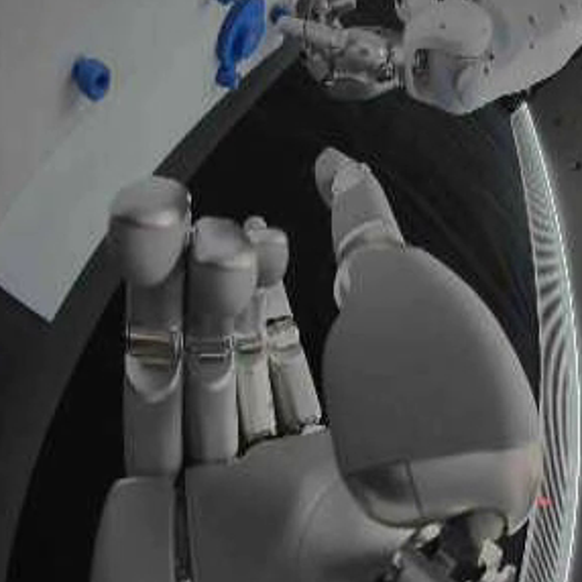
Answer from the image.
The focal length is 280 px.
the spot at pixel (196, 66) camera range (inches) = 7.5
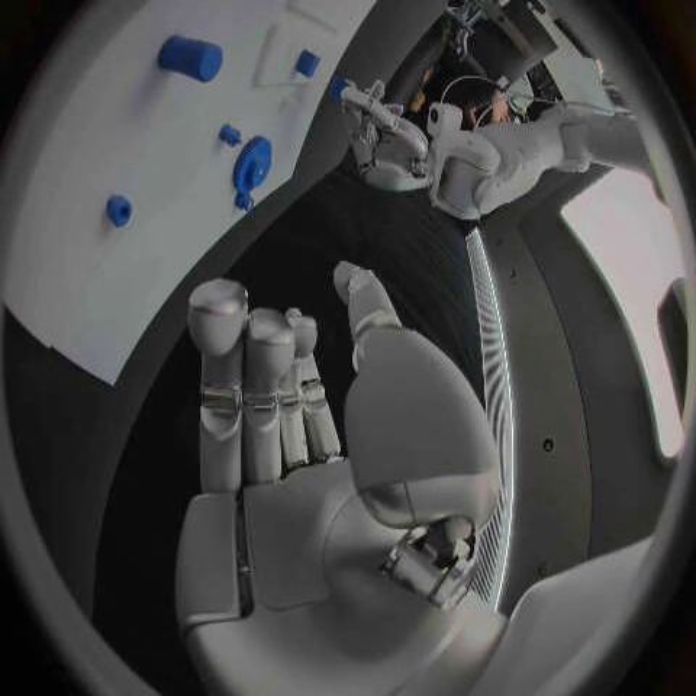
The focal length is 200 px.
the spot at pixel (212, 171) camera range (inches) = 5.3
